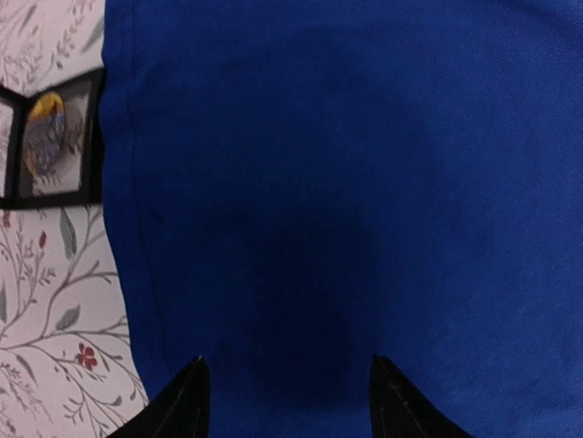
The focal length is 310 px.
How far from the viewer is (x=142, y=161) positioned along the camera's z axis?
122mm

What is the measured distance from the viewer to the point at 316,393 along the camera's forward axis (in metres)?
0.107

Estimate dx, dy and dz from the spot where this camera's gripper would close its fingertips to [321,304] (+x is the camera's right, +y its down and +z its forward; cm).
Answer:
(1.1, -2.0, 1.5)

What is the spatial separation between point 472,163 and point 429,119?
0.023 meters

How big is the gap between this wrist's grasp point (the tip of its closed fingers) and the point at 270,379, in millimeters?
22

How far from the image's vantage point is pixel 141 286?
12.1 cm

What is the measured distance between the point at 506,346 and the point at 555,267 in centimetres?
3.8

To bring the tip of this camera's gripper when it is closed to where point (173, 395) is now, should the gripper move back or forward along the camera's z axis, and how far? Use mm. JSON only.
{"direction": "back", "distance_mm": 26}

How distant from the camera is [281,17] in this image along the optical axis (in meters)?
0.116

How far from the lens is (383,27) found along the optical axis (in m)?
0.109

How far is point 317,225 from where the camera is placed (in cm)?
11.0

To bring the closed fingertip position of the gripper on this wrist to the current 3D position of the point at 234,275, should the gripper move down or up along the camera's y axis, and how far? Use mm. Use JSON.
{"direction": "up", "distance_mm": 29}

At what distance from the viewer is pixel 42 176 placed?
124 mm

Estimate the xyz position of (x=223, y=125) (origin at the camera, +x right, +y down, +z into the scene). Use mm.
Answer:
(-26, -35, 117)

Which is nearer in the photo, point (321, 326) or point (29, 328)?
point (321, 326)

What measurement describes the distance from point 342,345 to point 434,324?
1.37 inches

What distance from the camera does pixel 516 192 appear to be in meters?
0.098

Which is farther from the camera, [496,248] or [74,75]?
[74,75]

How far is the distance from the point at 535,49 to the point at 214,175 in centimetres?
15.5

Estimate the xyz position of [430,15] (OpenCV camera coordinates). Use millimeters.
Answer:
(61, -86, 106)

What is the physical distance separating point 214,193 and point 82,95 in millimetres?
98

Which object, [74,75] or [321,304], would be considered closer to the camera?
[321,304]

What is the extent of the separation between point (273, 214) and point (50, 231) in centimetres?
12.5

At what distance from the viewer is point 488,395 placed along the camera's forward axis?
0.095 meters

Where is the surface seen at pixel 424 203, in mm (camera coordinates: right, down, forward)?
(49, -4, 104)
